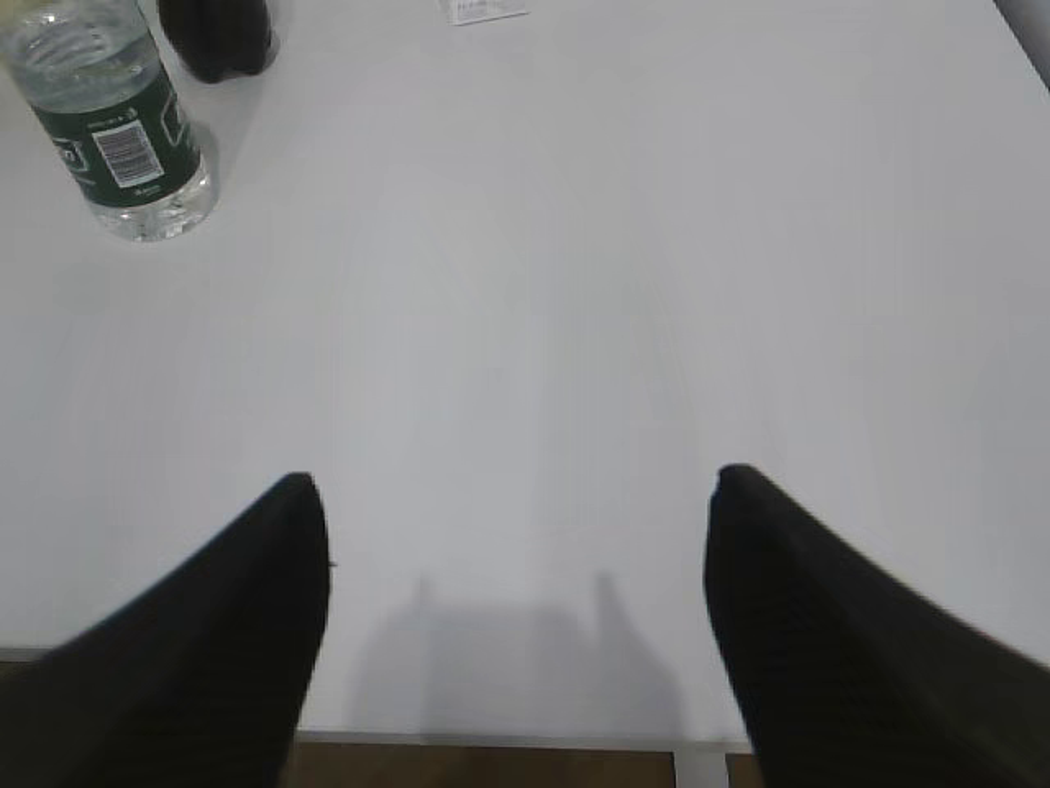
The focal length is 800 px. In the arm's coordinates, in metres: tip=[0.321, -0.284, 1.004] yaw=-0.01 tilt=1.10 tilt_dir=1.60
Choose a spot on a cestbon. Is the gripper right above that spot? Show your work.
Cestbon: at (117, 120)
Going straight down, the gripper lands at: (561, 778)
Gap right in the picture ≈ -0.164 m
Gap up in the picture ≈ 0.230 m
Picture right, in the arm's axes = (cos(yaw), sin(yaw)) = (cos(-0.01), sin(-0.01)) = (1.000, -0.010)
Picture up, in the arm's axes = (-sin(yaw), cos(yaw)) = (0.010, 1.000)
Move = gap right × picture right + gap up × picture up = -0.164 × (1.000, -0.010) + 0.230 × (0.010, 1.000) = (-0.162, 0.232) m
New position = tip + move = (0.321, -0.284) + (-0.162, 0.232) = (0.159, -0.052) m
Distance to move = √((-0.162)² + 0.232²) = 0.283 m
Lined up (within 0.02 m)? 0.283 ≥ 0.02, so no
